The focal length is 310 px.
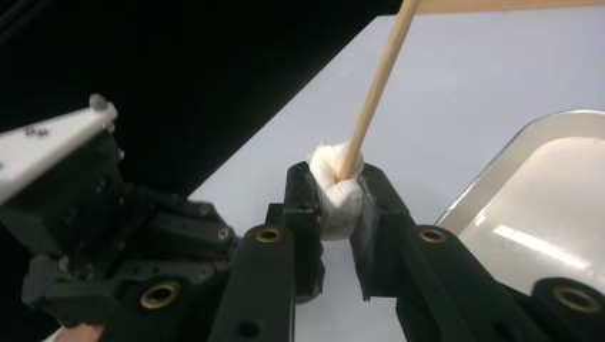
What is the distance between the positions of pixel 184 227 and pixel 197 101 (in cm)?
82.4

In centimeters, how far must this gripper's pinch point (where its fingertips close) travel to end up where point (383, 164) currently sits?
18.3

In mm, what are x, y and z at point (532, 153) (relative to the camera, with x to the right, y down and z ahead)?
(158, -12, 210)

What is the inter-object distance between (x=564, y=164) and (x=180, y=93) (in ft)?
2.916

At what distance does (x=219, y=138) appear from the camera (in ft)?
3.231

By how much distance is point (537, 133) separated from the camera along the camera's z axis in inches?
8.13

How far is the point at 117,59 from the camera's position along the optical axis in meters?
0.803

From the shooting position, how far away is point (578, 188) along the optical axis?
0.599 ft

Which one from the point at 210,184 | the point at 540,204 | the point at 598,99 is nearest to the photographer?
the point at 540,204

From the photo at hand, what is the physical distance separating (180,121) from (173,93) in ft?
0.277

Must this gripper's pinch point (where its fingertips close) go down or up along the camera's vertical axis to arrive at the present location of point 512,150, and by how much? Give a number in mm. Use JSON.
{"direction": "up", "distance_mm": 20}

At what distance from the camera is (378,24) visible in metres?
0.463

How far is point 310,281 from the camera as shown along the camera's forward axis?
0.275ft

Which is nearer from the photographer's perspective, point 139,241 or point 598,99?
point 139,241

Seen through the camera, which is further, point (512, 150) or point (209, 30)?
point (209, 30)

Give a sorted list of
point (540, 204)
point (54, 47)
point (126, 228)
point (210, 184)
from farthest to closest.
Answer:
point (54, 47)
point (210, 184)
point (540, 204)
point (126, 228)

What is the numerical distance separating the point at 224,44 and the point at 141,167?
438 millimetres

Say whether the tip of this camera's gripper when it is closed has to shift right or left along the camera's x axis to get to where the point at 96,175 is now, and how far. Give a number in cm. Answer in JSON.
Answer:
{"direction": "left", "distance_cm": 10.3}

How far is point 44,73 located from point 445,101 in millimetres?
922

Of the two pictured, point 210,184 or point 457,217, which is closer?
point 457,217

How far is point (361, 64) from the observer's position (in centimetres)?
41.6

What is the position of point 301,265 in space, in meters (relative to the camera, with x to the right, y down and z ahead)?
(0.000, 0.025, 0.081)

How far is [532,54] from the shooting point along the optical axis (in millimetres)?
267

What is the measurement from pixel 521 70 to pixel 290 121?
0.262 meters

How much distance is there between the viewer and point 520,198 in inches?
7.76

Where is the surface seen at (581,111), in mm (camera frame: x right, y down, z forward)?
(173, -37, 191)

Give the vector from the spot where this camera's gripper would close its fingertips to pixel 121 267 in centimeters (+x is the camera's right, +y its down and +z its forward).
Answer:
(-9.2, 3.8, 3.0)
